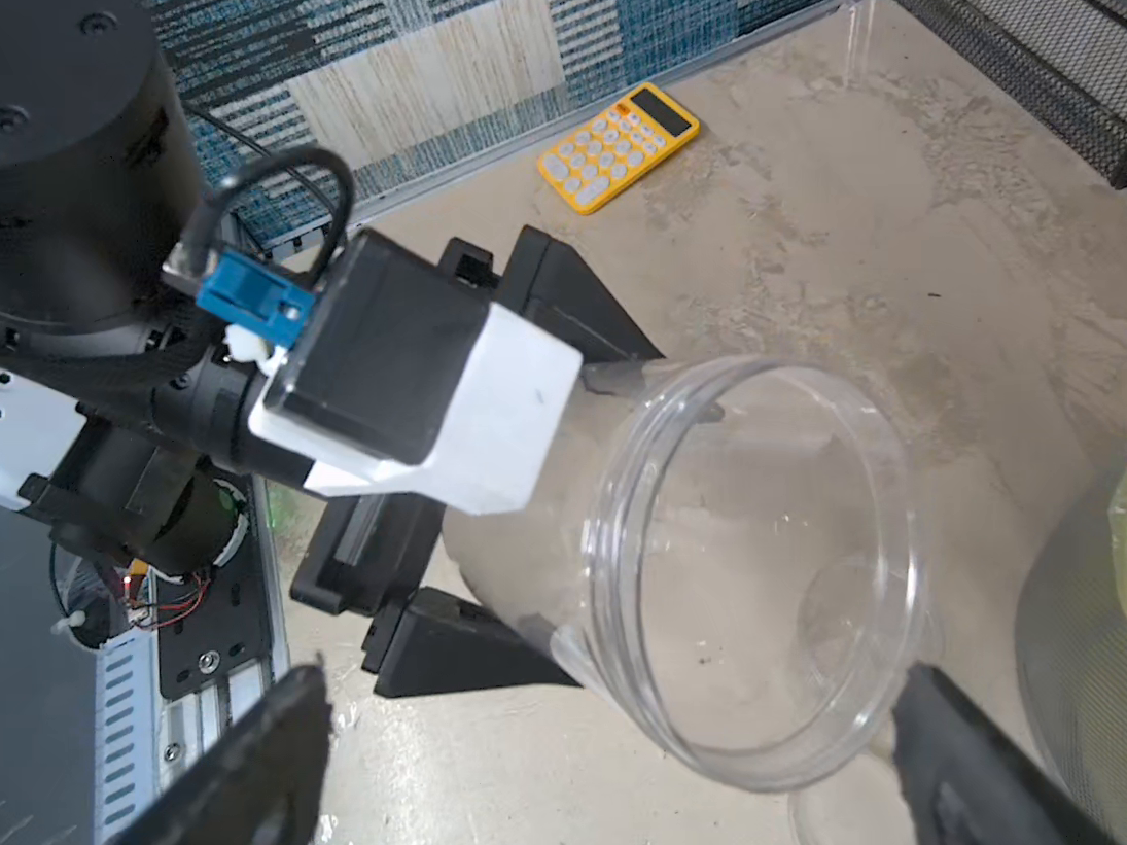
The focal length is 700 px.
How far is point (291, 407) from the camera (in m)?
0.11
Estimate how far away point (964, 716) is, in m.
0.08
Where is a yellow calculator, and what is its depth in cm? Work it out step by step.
Pixel: (628, 139)
Endpoints: (556, 191), (675, 104)
Apparent span = √((675 − 556)² + (191 − 104)²) = 147 px
Real span ≈ 13.8 cm
Distance from the camera = focal length × real span ÷ apparent span = 700 × 13.8 ÷ 147 = 65.7 cm
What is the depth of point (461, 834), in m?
0.39
